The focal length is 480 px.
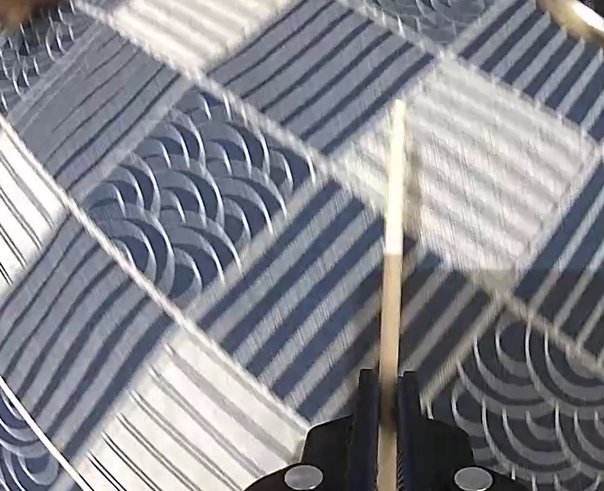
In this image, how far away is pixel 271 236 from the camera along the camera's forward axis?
17.5 centimetres

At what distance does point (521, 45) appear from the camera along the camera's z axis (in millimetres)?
192

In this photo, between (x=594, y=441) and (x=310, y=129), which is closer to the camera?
(x=594, y=441)

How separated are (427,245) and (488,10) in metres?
0.131

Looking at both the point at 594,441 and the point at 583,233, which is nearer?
the point at 594,441

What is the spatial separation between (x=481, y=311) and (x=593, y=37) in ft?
0.520

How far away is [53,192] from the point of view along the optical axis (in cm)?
19.6

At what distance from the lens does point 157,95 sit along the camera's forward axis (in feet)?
0.672

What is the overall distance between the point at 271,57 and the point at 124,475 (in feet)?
0.599

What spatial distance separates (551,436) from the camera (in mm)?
138

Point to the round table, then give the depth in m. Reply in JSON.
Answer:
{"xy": [539, 152], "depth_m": 0.173}

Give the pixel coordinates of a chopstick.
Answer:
[395,243]

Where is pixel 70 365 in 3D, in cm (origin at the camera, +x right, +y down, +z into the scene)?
(-9.4, 4.5, 16.9)

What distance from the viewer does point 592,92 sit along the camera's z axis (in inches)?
7.09

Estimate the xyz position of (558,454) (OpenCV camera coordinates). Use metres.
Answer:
(0.087, 0.073, 0.135)

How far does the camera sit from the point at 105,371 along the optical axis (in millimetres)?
166

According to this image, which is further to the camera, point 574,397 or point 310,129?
point 310,129

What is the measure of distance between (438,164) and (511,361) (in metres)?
0.079

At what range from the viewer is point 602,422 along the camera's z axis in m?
0.136
